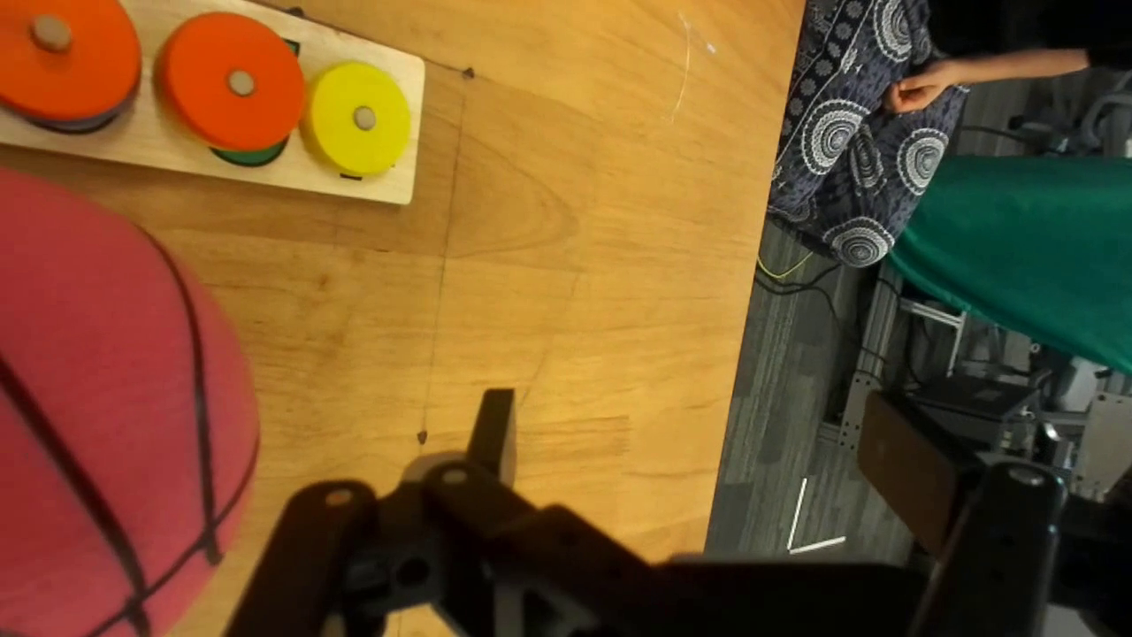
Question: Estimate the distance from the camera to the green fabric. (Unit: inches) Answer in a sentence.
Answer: The green fabric has a depth from the camera of 66.5 inches.

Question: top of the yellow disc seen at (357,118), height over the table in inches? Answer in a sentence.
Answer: Measured up from the table, the highest point of the yellow disc seen at (357,118) is at 0.9 inches.

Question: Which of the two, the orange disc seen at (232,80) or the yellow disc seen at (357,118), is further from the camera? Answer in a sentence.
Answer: Of the orange disc seen at (232,80) and the yellow disc seen at (357,118), the one farther from the camera is the yellow disc.

